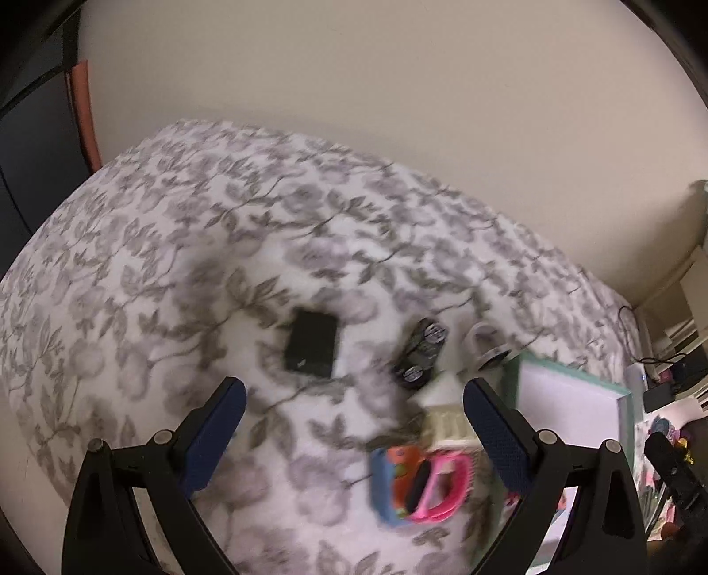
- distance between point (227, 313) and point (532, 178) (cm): 53.0
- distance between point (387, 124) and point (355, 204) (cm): 20.3
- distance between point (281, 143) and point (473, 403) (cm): 51.2
